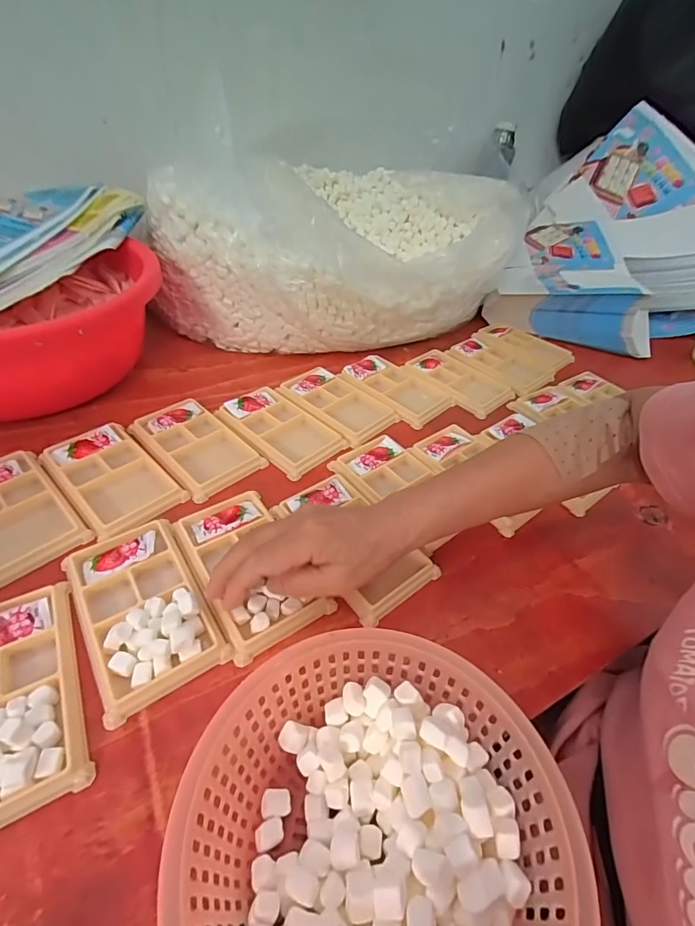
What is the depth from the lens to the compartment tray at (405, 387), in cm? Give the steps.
Edges: (361, 359), (437, 416)
Physical span parallel to the image plane ≈ 12.2 cm
Apparent span = √((437 − 361)² + (416 − 359)²) = 95 px
Focal length ≈ 430 px
Distance from the camera = focal length × physical span / apparent span = 430 × 12.2 / 95 = 55.2 cm
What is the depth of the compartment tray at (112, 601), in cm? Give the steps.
Edges: (92, 545), (165, 696)
Physical span parallel to the image plane ≈ 11.9 cm
Apparent span = √((165 − 92)² + (696 − 545)²) = 168 px
Distance from the camera = focal length × physical span / apparent span = 430 × 11.9 / 168 = 30.5 cm
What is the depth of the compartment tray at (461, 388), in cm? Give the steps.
Edges: (421, 355), (499, 407)
Physical span parallel to the image plane ≈ 12.7 cm
Apparent span = √((499 − 421)² + (407 − 355)²) = 94 px
Distance from the camera = focal length × physical span / apparent span = 430 × 12.7 / 94 = 58.1 cm
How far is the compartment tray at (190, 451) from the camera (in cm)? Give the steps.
Edges: (128, 428), (268, 464)
Physical span parallel to the image plane ≈ 15.0 cm
Apparent span = √((268 − 128)² + (464 − 428)²) = 145 px
Distance from the camera = focal length × physical span / apparent span = 430 × 15.0 / 145 = 44.5 cm
